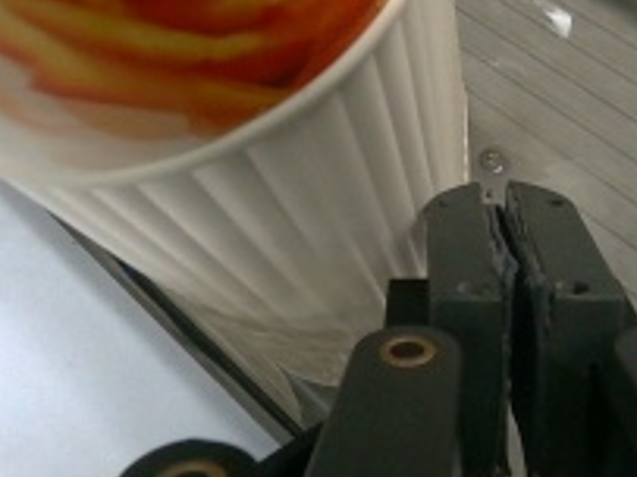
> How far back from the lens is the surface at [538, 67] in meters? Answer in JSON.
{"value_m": 0.185}
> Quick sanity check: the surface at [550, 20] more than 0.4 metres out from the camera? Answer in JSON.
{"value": false}
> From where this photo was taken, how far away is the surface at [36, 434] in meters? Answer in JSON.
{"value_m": 0.181}
